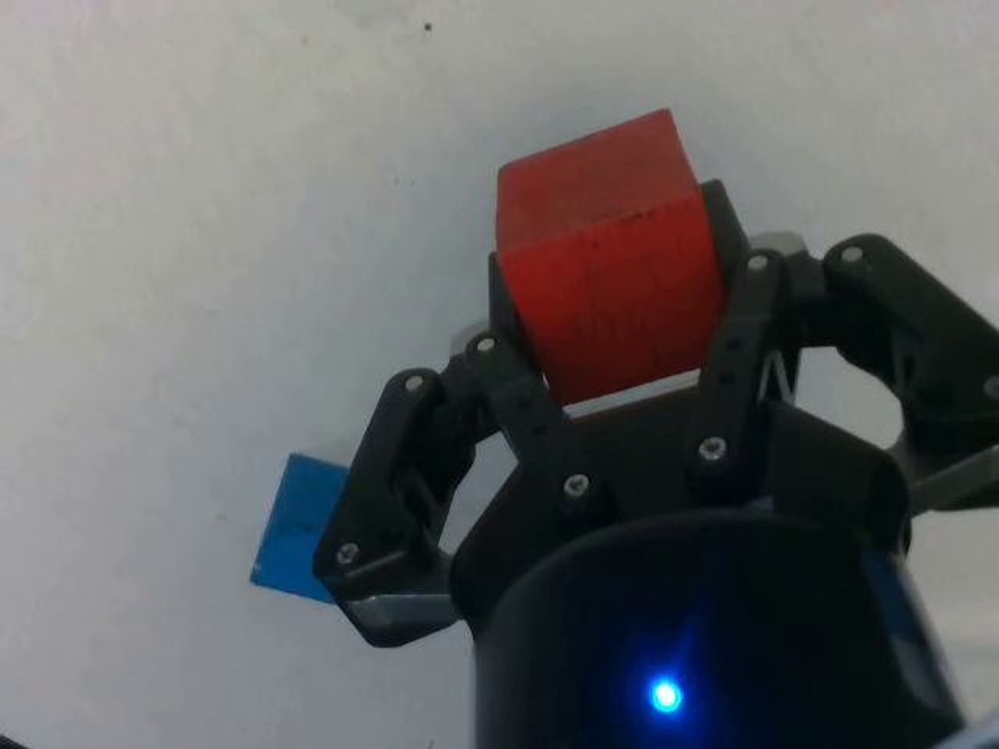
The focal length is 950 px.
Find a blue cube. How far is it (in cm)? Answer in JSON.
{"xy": [300, 525], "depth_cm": 46.1}
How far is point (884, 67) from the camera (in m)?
0.365
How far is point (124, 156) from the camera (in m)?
0.392
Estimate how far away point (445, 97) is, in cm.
37.4
